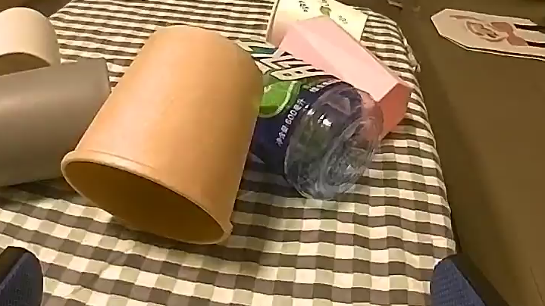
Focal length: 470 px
depth check: moving the pink box located at (316, 42) to the tan cup located at (161, 157), does it go closer to the camera or farther from it?
Answer:
Closer.
Which way across the photo must the pink box located at (316, 42) be dragged so that it reaches the tan cup located at (161, 157)? Answer right or left.
Answer:
Left.
Moving the paper cup located at (17, 42) toward the tan cup located at (161, 157): is that a move to the left or to the right in this view?
Answer:
Right.
Does the tan cup located at (161, 157) exceed the width that fits between gripper fingers opened to 4 centimeters?
Answer:
Yep.
If the gripper picked up the tan cup located at (161, 157), would it bring it closer to the camera or farther from the camera to place it at the paper cup located at (17, 42)?
Answer:
Farther.
For moving the tan cup located at (161, 157) to the pink box located at (316, 42), state the direction in the image: up or down.
Answer:
Up.
Where is the paper cup located at (17, 42) vertically in the frame compared to the tan cup located at (161, 157), up or down?
Answer:
Up.
